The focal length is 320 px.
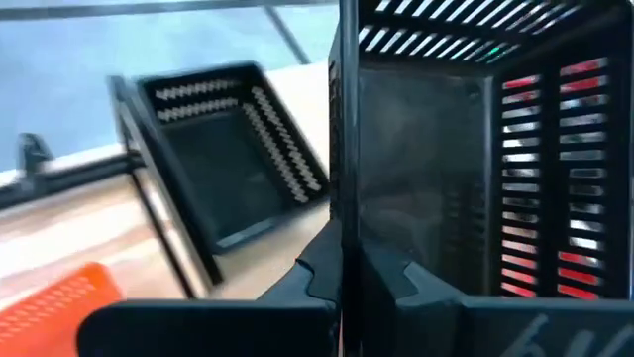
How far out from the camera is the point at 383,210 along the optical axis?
0.692ft

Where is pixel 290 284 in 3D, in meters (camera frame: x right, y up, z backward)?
(-0.006, -0.020, -0.063)

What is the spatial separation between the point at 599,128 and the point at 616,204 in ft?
0.14

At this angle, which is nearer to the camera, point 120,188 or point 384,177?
point 384,177

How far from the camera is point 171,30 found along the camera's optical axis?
1595mm

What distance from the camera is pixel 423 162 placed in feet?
0.72

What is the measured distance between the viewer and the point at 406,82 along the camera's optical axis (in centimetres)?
21.6

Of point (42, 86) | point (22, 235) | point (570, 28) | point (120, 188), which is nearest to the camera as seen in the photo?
point (570, 28)

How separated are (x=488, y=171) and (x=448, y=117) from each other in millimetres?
50

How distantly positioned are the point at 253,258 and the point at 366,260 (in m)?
0.38

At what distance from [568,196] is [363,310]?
0.18 metres

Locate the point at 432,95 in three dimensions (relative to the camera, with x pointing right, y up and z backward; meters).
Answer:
(0.078, 0.059, -0.221)

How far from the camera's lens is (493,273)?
230 millimetres

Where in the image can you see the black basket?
(341, 149)

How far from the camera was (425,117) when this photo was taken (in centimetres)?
21.9

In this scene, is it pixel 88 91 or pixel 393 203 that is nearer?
pixel 393 203

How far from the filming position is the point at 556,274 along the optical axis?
20.0 cm

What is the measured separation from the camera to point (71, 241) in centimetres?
35.6
